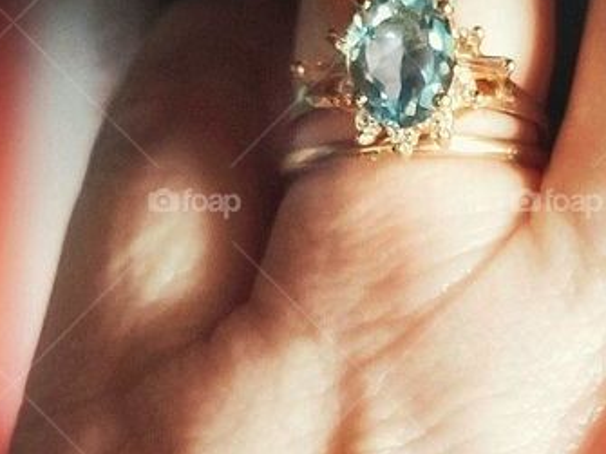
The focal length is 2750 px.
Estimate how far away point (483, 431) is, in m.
0.253
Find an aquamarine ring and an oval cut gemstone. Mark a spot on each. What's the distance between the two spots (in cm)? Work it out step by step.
Aquamarine ring: at (413, 84), depth ≈ 24.6 cm
Oval cut gemstone: at (398, 53), depth ≈ 24.6 cm
Offset across the image ≈ 0.3 cm
Depth offset = 24.6 - 24.6 = 0.0 cm
Straight-line distance = √(offset across the image² + depth offset²) = √(0.3² + 0.0²) = 0.3 cm
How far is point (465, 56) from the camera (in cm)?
24.7
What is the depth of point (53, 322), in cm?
26.8
